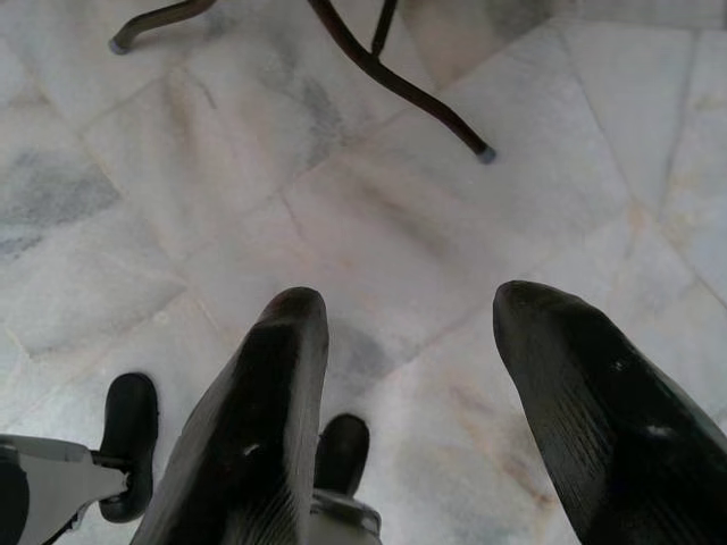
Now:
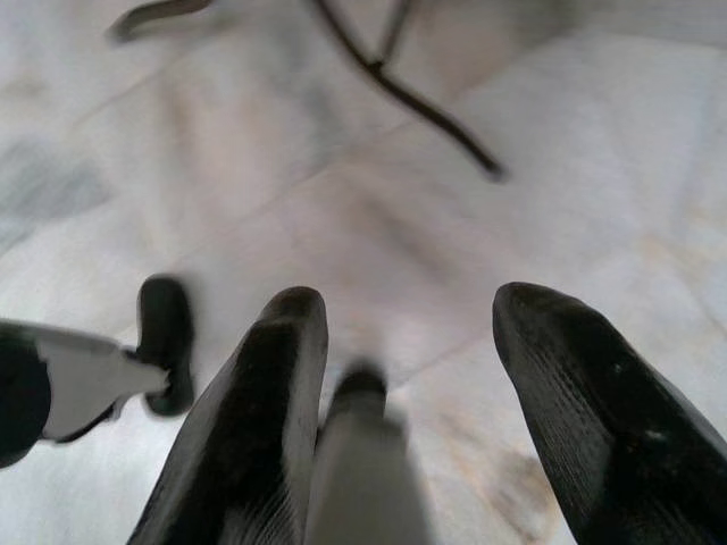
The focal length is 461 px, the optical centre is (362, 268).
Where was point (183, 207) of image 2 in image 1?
[189, 203]
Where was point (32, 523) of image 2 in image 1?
hidden
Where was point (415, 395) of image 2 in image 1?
[424, 370]
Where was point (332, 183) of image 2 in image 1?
[331, 172]
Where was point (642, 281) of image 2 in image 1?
[631, 247]
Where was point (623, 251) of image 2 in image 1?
[611, 221]
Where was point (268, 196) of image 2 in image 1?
[271, 189]
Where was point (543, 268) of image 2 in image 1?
[537, 241]
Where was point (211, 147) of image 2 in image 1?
[213, 145]
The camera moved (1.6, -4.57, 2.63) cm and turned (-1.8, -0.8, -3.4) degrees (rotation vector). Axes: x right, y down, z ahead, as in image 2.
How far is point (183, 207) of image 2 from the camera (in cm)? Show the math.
Same point in image 1: (189, 203)
Lens distortion: small
Corrected for the turn = (189, 203) rotated by (1.8, 0.8, 3.4) degrees = (200, 179)
Shift in y = 179 − 207 = -28 px
Pixels from centre = 179 − 268 = -89 px
Depth = (focal length × move down − pixels from centre × move ahead) / shift = (461 × (-4.57) − (-89) × 2.63) / (-28) = (-2106.77 − (-234.07)) / (-28) = -1872.7 / (-28) = 66.9 cm
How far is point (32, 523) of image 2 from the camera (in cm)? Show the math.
Same point in image 1: hidden, so can't triangulate
Depth by eye ≈ 63.3 cm
